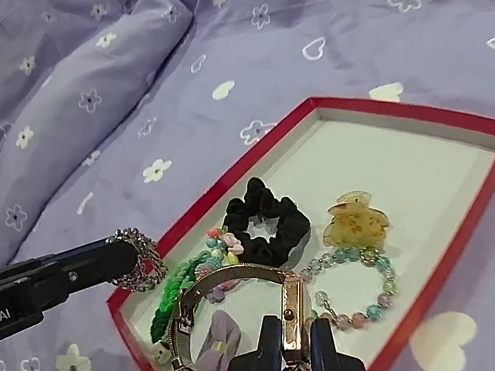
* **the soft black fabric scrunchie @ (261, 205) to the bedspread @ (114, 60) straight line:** 0.515 m
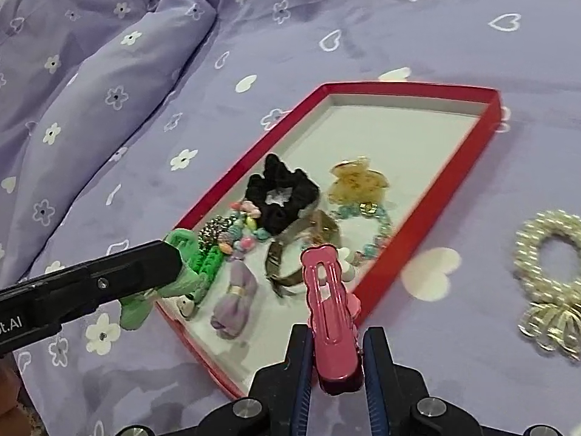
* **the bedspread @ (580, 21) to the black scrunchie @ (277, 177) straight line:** 0.357 m
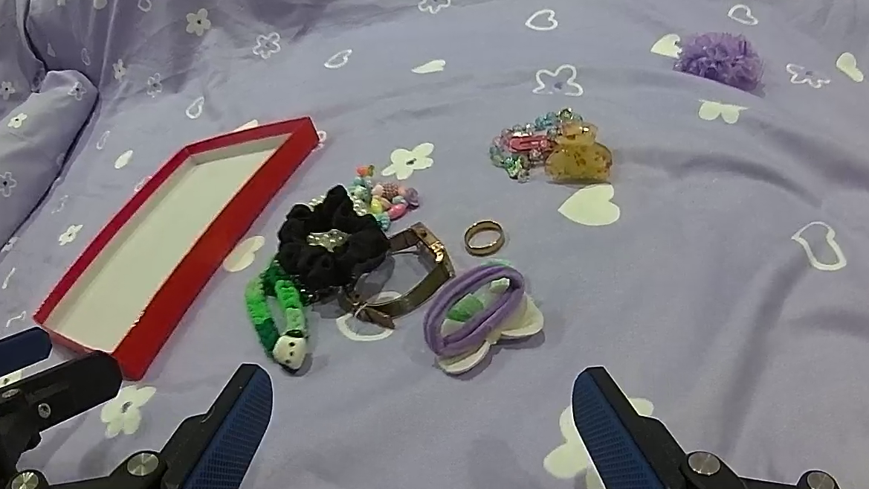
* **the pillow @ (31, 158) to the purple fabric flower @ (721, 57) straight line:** 1.015 m
